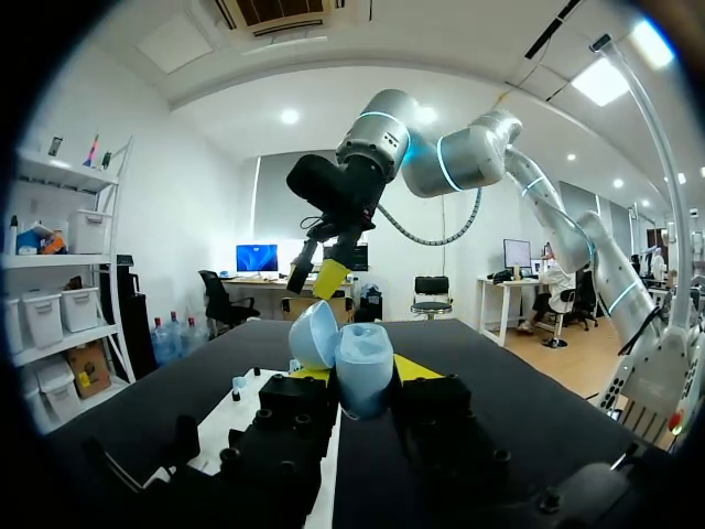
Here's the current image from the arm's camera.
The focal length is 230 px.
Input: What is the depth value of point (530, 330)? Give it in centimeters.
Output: About 225.5 cm
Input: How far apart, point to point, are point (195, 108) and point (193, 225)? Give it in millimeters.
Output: About 1300 mm
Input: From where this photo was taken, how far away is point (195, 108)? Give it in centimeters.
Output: About 143.8 cm
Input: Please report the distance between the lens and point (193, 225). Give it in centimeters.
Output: About 204.8 cm
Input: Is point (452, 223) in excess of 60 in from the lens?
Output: Yes
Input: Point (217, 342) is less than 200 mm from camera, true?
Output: No
